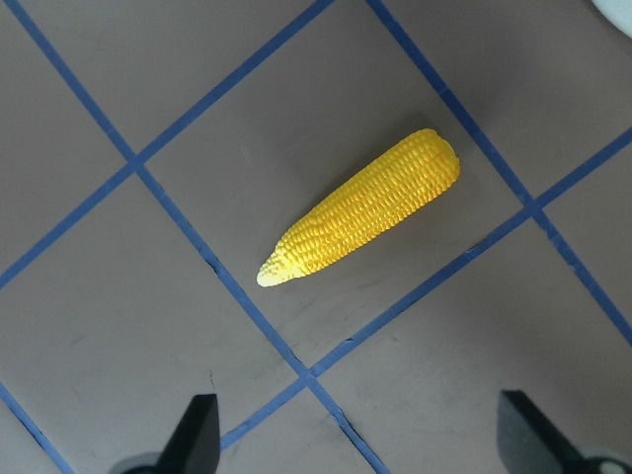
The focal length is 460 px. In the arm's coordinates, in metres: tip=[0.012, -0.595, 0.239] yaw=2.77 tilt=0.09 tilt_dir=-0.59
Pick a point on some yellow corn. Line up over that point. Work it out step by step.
Yellow corn: at (402, 180)
Spot straight below the gripper: (357, 281)
Offset right in the picture ≈ 0.034 m
Offset up in the picture ≈ 0.084 m
Picture right, in the arm's axes = (cos(yaw), sin(yaw)) = (cos(2.77), sin(2.77)) = (-0.932, 0.363)
Picture up, in the arm's axes = (-sin(yaw), cos(yaw)) = (-0.363, -0.932)
Move = offset right × picture right + offset up × picture up = 0.034 × (-0.932, 0.363) + 0.084 × (-0.363, -0.932) = (-0.062, -0.066) m
Goal = tip + move = (0.012, -0.595) + (-0.062, -0.066) = (-0.050, -0.661) m
Distance to move = √((-0.062)² + (-0.066)²) = 0.091 m
Already lined up (within 0.02 m)? 0.091 ≥ 0.02, so no
